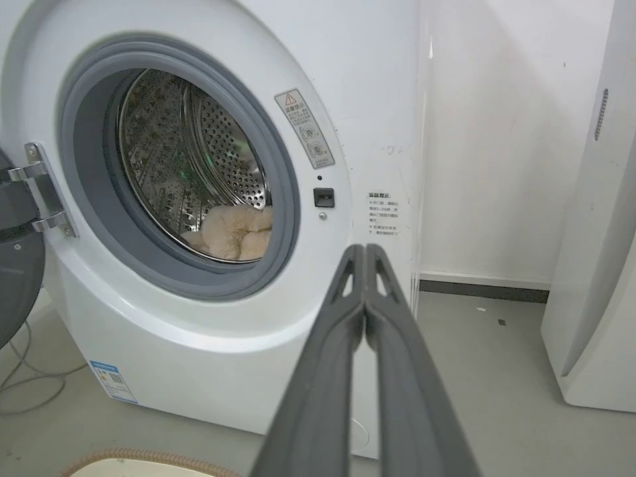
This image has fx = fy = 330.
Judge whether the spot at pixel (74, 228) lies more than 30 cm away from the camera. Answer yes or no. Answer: yes
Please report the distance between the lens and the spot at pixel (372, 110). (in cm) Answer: Maybe 28.7 cm.
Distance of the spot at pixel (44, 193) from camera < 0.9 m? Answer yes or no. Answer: yes
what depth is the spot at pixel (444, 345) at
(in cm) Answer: The spot at pixel (444, 345) sits about 77.4 cm away.
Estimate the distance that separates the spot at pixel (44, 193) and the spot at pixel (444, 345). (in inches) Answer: Best guess: 32.2 in.
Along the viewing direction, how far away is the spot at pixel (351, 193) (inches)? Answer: 13.0 in from the camera.
